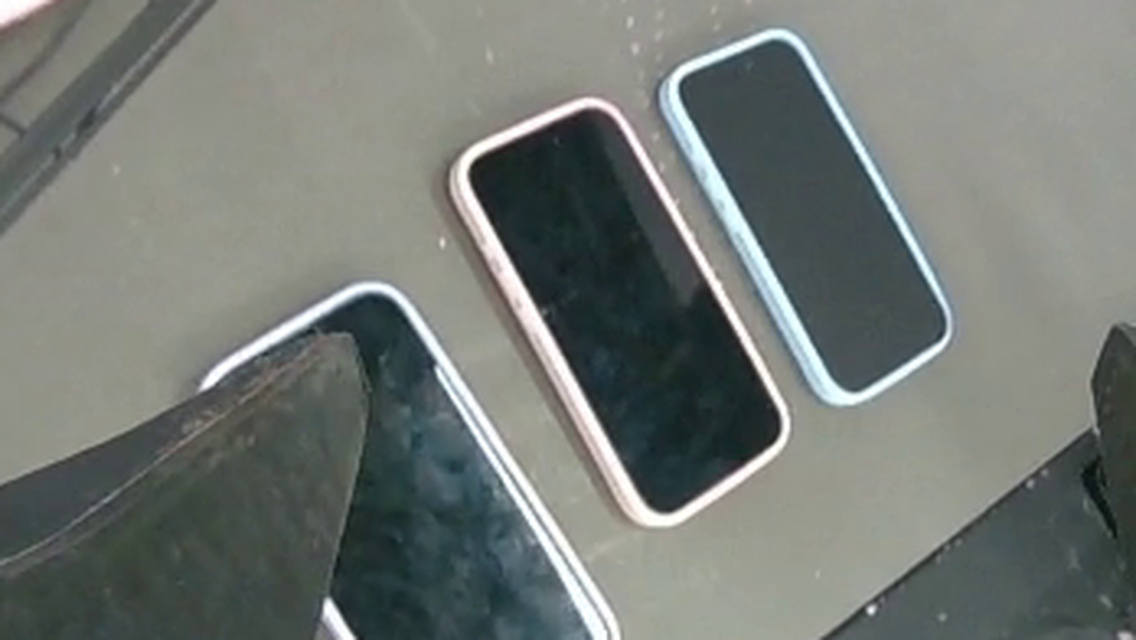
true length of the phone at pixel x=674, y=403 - 15.2 cm
